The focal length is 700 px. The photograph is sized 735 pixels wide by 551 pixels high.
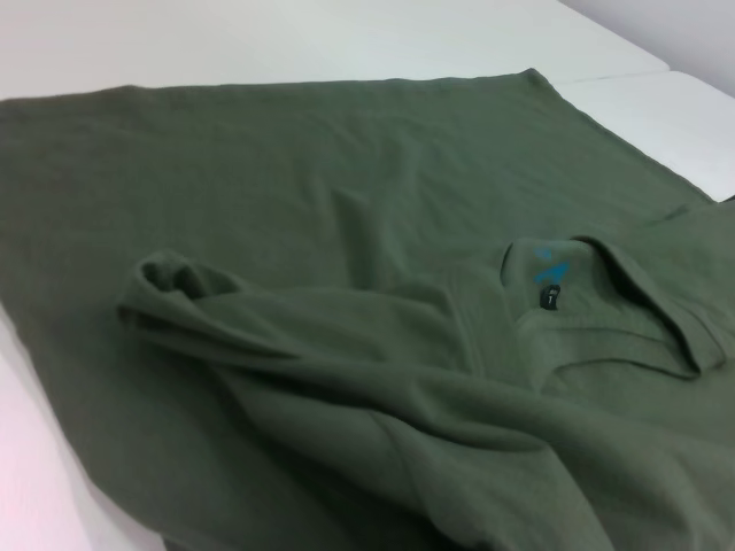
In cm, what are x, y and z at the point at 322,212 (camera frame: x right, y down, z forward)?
(-2.1, -3.8, 39.3)

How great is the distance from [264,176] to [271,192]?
0.055 feet

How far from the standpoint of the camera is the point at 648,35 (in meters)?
0.918

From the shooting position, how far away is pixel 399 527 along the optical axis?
247 mm

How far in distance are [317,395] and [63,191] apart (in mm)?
178

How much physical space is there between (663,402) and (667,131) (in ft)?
1.319

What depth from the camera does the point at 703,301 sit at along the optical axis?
42.7 cm

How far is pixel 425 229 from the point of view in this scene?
0.412 metres

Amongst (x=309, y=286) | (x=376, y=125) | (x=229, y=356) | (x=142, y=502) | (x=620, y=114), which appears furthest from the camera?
(x=620, y=114)

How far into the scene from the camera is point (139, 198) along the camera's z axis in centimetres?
36.3

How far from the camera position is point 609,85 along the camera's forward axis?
0.735 m

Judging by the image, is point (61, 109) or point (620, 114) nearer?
point (61, 109)

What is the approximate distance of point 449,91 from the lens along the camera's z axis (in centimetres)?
58.9

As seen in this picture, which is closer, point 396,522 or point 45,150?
point 396,522

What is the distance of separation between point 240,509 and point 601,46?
779 millimetres

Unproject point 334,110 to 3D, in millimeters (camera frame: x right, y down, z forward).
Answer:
(-18, -122, 502)

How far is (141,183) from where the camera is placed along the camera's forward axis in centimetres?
37.4

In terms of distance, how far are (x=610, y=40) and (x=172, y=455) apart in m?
0.820

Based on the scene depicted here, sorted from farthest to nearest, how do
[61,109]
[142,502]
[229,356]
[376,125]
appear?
1. [376,125]
2. [61,109]
3. [229,356]
4. [142,502]

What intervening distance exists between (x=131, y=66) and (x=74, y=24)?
2.63 inches

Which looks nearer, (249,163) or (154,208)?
(154,208)

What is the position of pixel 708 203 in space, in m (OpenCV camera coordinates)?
(0.266, -0.058, 0.540)

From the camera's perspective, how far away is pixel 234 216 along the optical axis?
0.373 metres
